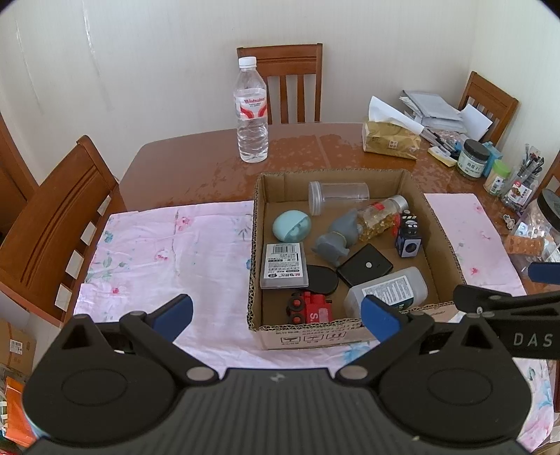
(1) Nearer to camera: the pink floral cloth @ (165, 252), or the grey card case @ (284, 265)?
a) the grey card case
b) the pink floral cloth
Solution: a
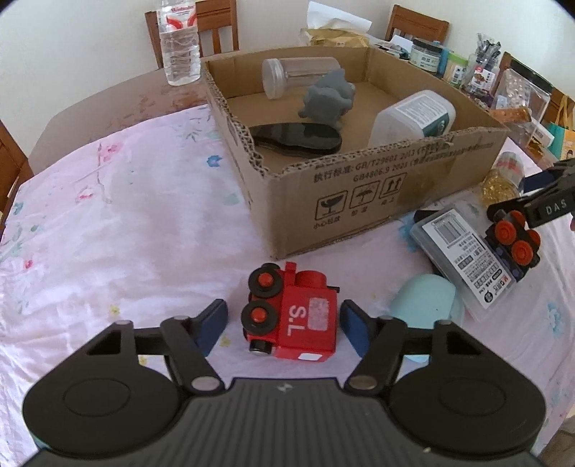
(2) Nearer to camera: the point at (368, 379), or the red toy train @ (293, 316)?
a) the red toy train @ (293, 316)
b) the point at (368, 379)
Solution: b
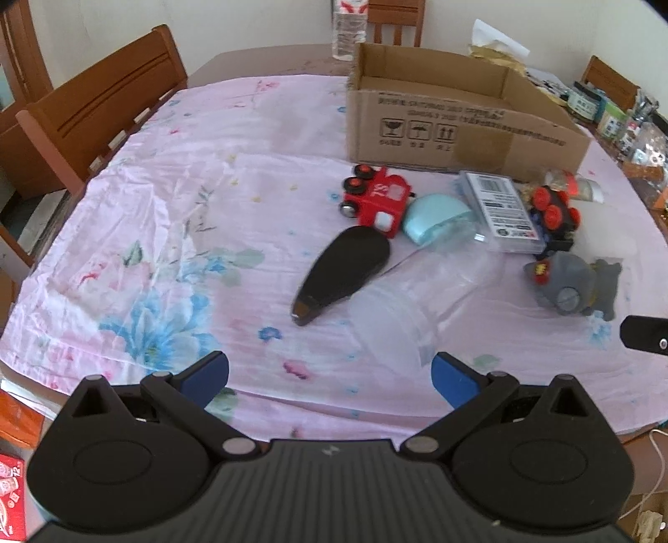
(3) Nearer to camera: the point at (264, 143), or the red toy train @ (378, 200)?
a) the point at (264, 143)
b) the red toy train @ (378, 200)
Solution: b
